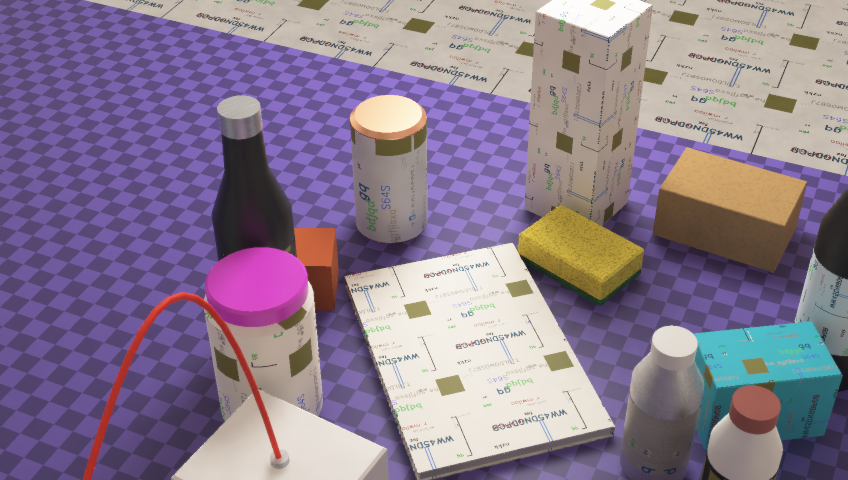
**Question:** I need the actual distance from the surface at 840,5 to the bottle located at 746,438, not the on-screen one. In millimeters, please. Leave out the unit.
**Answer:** 2365

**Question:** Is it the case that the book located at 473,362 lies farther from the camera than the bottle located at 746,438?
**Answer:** Yes

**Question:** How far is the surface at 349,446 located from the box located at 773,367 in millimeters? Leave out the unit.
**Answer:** 313

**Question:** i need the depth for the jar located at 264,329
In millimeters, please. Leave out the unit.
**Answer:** 823

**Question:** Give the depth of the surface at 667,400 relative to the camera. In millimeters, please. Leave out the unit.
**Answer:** 805

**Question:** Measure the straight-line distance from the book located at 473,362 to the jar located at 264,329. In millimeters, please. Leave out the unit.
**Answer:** 196

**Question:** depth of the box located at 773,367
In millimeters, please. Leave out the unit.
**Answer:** 862

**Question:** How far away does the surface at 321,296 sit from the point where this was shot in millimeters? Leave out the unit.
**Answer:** 999

